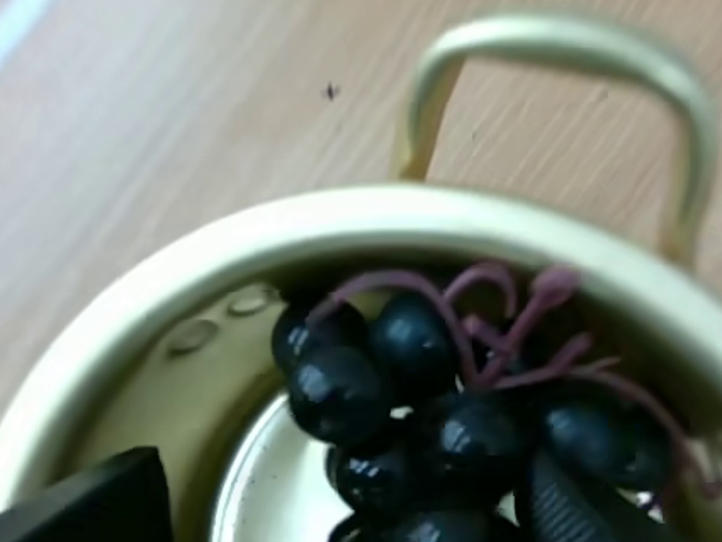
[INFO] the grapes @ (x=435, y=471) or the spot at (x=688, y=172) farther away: the spot at (x=688, y=172)
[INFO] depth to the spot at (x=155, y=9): 22.1 cm
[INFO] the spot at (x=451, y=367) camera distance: 11.8 cm
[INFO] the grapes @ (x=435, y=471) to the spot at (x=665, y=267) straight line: 5.0 cm
